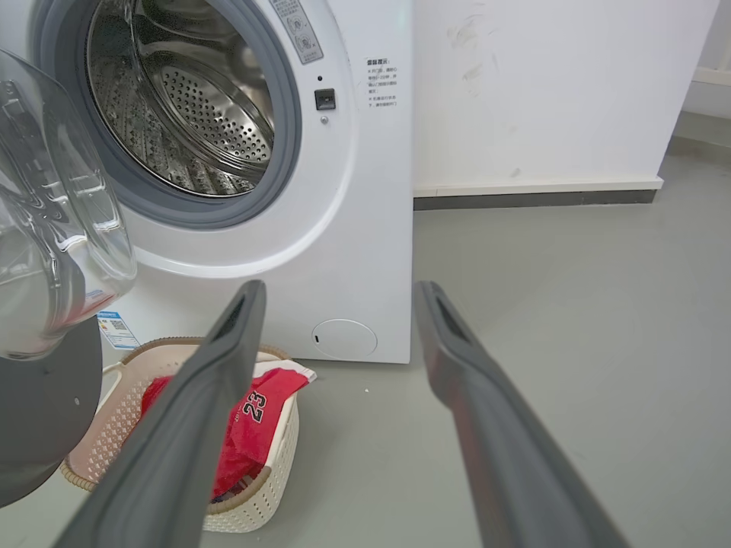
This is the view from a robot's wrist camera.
Tell me the distance between the camera and point <694, 166>. Report lengths in centimeters. Tell me briefly. -> Maybe 122.1 centimeters.
the depth at point <376, 33> (centimeters)? Answer in a sentence. -> Point <376, 33> sits about 35.6 centimeters away.
What's the depth of point <656, 483> in this frame (centimeters)? Tell me briefly. -> Looks like 54.0 centimeters.
Which is nearer in depth, point <164, 262> or point <355, 380>? Tell me briefly. -> Point <164, 262>.
Estimate how far point <164, 262> lies from point <376, 33> in the physical scene. Report lengths in centimeters. Tell me briefly. -> About 45.3 centimeters apart.
How far is point <438, 140> to point <694, 166> (centimeters)? Answer in a sentence. -> It comes to 86.6 centimeters.
I'd like to know which is nearer the camera: point <438, 140> or point <365, 116>. Answer in a sentence. -> Point <365, 116> sits closer.
